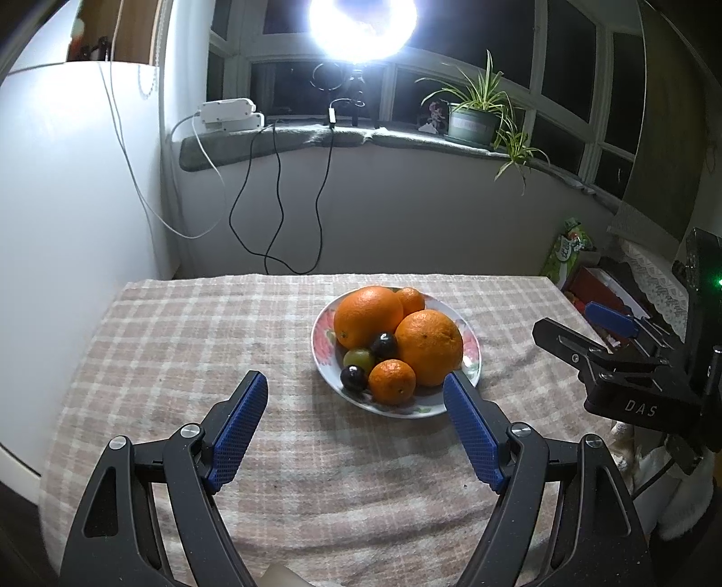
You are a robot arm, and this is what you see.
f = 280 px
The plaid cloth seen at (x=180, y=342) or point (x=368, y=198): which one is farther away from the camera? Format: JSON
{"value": "point (x=368, y=198)"}
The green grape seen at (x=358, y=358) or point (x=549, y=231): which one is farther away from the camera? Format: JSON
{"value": "point (x=549, y=231)"}
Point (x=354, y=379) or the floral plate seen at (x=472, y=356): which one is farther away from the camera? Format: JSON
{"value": "floral plate seen at (x=472, y=356)"}
